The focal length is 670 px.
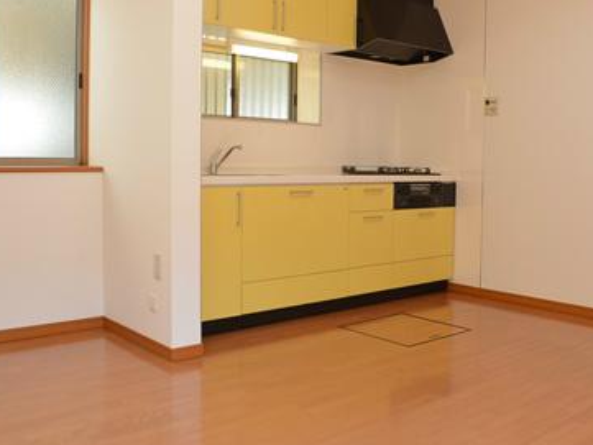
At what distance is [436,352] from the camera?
3535 millimetres

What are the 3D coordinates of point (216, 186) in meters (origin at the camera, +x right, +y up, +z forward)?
(-0.43, 0.20, 3.69)

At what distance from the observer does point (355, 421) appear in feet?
8.58

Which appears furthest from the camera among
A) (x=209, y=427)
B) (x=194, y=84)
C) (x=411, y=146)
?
(x=411, y=146)

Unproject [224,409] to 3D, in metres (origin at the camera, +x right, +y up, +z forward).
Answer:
(-0.28, -0.74, 2.76)

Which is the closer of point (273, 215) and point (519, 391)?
point (519, 391)

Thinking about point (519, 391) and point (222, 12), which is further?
point (222, 12)

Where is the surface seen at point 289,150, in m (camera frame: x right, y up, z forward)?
(-0.04, 0.52, 4.79)

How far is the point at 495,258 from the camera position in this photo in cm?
479

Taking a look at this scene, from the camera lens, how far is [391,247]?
4652 mm

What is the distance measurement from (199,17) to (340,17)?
4.58 feet

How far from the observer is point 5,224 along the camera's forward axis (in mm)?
3779

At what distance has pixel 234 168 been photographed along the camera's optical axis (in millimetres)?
4471

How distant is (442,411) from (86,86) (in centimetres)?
285

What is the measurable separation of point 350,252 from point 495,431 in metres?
2.03

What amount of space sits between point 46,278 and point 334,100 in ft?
7.77

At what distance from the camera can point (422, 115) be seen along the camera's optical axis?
5.26m

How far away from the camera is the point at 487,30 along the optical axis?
476 centimetres

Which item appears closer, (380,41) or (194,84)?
(194,84)

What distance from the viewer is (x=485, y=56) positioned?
15.7 ft

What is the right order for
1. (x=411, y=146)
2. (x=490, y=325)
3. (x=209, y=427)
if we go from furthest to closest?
(x=411, y=146)
(x=490, y=325)
(x=209, y=427)

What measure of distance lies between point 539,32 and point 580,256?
5.13 feet

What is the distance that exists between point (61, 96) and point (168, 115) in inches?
44.4
